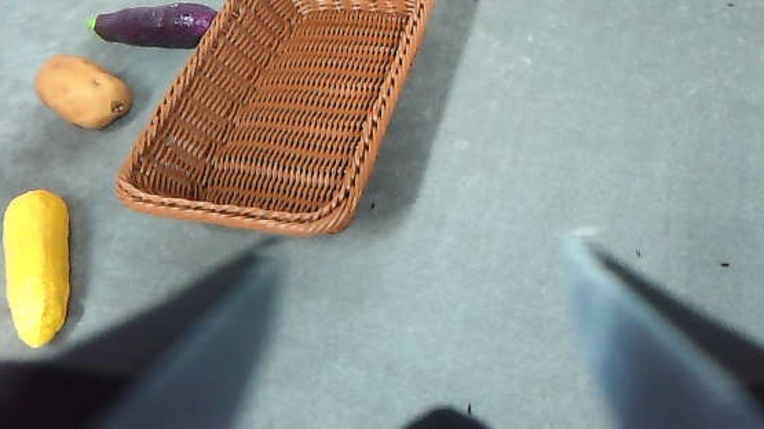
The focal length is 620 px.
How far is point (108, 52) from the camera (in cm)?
62.8
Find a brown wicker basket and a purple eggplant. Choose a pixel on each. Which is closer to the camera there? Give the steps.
Brown wicker basket: pixel (263, 138), depth ≈ 51.7 cm
Purple eggplant: pixel (174, 25), depth ≈ 58.5 cm
Compare the depths: 51.7 < 58.5
Closer: brown wicker basket
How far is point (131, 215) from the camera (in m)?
0.50
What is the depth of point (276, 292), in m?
0.11
